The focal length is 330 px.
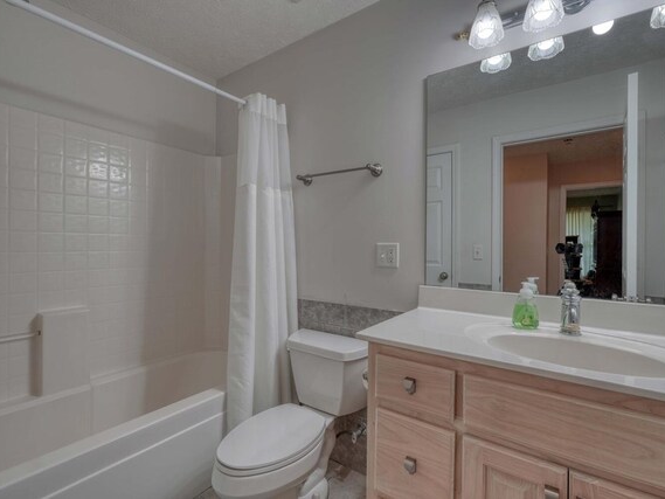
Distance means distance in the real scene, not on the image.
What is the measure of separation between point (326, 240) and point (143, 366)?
133 cm

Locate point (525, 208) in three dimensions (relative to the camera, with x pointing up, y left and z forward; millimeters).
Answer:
(160, -756, 1249)

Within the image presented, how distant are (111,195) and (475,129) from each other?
1.91 meters

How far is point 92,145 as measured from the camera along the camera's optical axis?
5.88 feet

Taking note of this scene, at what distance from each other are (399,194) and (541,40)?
76cm

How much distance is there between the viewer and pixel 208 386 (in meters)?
2.19

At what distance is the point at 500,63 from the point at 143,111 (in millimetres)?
1958

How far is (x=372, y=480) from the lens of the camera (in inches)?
39.9

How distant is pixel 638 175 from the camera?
102 cm

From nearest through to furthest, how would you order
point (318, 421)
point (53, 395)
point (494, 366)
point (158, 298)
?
point (494, 366) < point (318, 421) < point (53, 395) < point (158, 298)

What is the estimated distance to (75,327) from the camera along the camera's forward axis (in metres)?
1.68

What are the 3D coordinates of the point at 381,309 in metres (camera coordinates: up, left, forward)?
(-0.29, -0.24, 1.56)

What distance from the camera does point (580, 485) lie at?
2.26ft

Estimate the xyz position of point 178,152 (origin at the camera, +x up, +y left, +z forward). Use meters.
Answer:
(0.64, 1.01, 2.17)

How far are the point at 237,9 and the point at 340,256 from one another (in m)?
1.34

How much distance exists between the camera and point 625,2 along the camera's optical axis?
3.40 ft

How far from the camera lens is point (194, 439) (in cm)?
143

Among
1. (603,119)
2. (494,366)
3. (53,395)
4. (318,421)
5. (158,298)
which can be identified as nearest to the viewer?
(494,366)

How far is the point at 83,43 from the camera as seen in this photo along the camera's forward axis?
176 cm

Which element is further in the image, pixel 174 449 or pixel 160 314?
pixel 160 314

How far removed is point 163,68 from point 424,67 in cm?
115

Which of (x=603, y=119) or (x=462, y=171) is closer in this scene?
(x=603, y=119)
